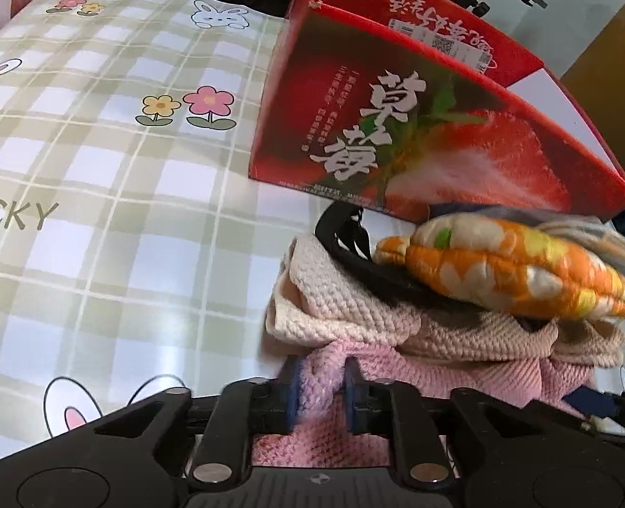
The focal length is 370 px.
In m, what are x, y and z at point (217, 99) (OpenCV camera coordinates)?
(-0.078, -0.128, 0.278)

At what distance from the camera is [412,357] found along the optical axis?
181 mm

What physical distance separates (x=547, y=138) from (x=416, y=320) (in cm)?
14.8

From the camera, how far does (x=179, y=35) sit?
1.051 feet

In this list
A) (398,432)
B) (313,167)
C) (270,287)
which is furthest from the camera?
(313,167)

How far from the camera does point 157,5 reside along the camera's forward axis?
35.0cm

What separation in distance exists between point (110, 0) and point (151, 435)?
0.502 meters

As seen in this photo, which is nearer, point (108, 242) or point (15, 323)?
point (15, 323)

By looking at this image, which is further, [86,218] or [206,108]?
[206,108]

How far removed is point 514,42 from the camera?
1.091 ft

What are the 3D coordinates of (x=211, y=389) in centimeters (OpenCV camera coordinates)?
(-4.9, 6.5, 16.5)

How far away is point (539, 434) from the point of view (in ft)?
0.207

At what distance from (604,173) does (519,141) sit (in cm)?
8.8

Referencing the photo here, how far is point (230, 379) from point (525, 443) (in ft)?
0.466

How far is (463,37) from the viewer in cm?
33.9

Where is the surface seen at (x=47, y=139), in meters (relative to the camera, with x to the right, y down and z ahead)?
(-0.187, -0.084, 0.202)

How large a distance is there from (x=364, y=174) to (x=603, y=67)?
73.2cm

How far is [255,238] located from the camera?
8.68 inches

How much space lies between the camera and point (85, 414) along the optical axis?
0.447 feet

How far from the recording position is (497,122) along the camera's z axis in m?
0.191

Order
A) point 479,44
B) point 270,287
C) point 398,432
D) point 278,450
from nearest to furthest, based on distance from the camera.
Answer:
point 398,432 → point 278,450 → point 270,287 → point 479,44

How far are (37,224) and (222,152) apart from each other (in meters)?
0.135

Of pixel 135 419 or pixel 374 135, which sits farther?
pixel 374 135
